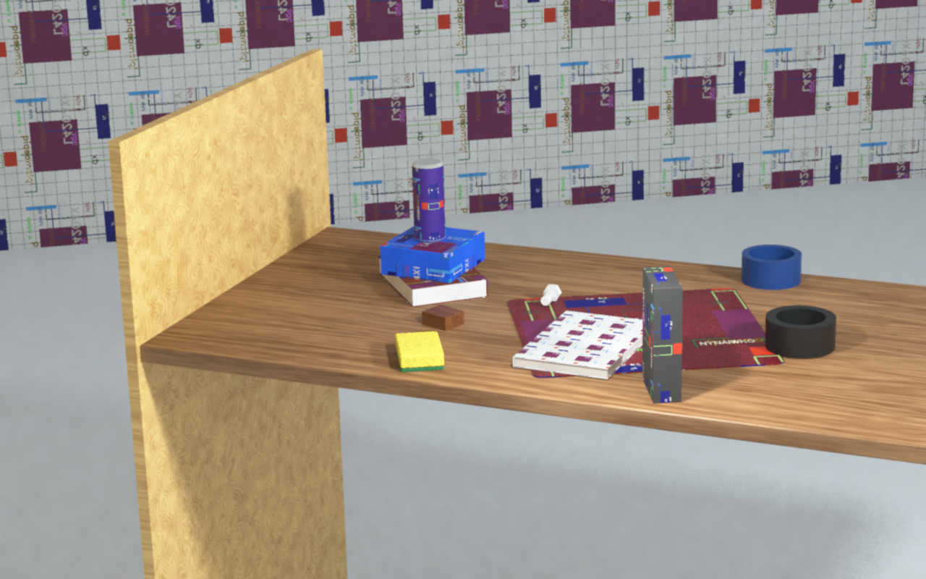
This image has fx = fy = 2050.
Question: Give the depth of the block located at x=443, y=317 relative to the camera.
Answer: ~3.24 meters

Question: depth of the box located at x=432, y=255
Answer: ~3.37 meters

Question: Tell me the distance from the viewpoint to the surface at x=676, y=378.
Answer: ~2.93 meters

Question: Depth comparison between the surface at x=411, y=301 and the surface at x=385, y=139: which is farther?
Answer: the surface at x=385, y=139

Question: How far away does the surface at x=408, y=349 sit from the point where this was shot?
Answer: ~3.09 meters

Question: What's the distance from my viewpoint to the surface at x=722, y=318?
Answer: ~3.26 meters

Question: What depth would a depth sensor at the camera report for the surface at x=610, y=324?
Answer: ~3.20 meters

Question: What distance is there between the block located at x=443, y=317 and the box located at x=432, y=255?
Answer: ~0.16 meters

